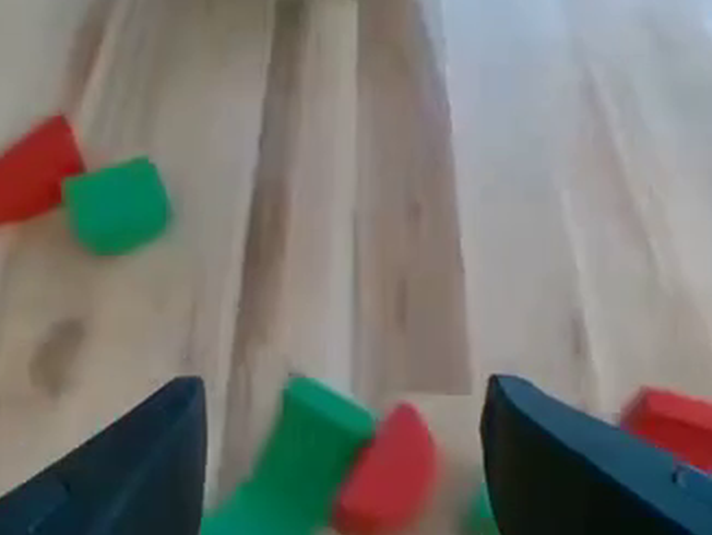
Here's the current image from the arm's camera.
**If the arm carries something sideways from the red block at pixel [5, 193] to the green block at pixel [112, 195], which direction does it move across the picture, left or right?**
Right

**If this photo were flipped horizontally, left to right, would the red block at pixel [5, 193] be on the right or left side of the green block at pixel [112, 195]?**
Right

